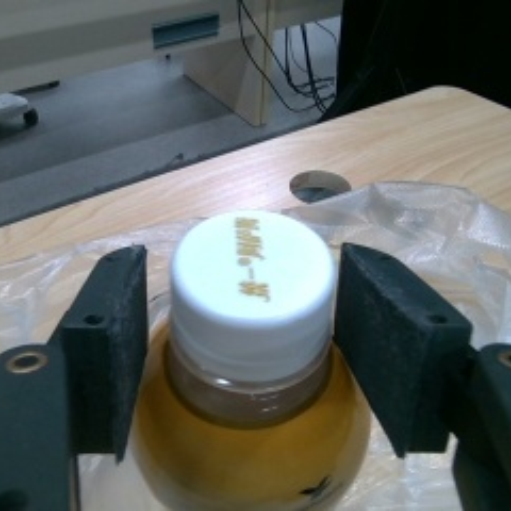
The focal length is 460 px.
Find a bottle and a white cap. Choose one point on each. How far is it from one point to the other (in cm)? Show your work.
Bottle: at (252, 429), depth ~ 7.7 cm
White cap: at (252, 260), depth ~ 7.1 cm
Gap in the image plane ~ 2.8 cm
Depth gap = 7.7 - 7.1 = 0.6 cm
Total distance = sqrt(gap in the image plane**2 + depth gap**2) = sqrt(2.8**2 + 0.6**2) = 2.9 cm
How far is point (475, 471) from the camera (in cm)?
6.4
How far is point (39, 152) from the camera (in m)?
1.589
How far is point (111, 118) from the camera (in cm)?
174.5
